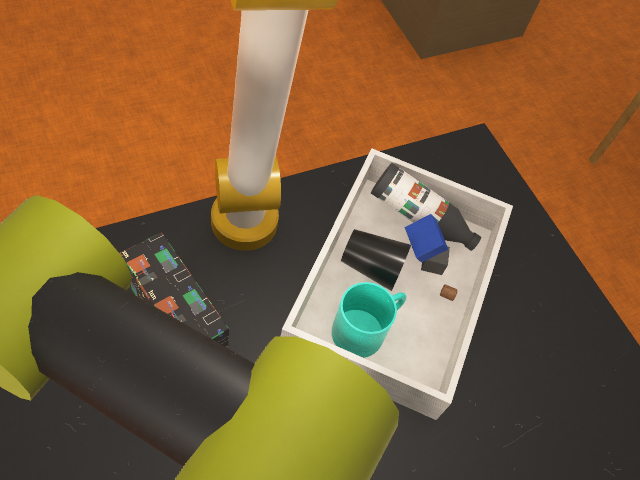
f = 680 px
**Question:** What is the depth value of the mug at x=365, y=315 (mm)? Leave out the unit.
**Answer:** 1086

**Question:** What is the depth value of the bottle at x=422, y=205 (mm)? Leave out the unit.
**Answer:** 1135

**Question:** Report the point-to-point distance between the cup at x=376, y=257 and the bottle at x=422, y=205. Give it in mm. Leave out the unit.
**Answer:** 136

